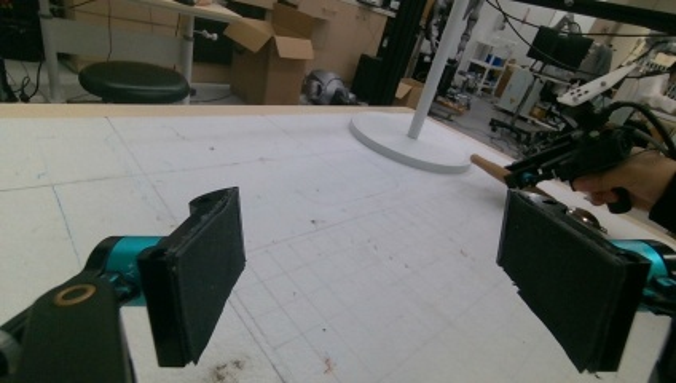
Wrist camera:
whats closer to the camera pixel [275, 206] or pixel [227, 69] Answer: Pixel [275, 206] is in front.
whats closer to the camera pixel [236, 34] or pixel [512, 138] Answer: Pixel [236, 34] is in front.
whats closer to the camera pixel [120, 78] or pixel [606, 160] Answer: Pixel [606, 160] is in front.
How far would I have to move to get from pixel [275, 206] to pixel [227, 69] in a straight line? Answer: Roughly 2619 mm.
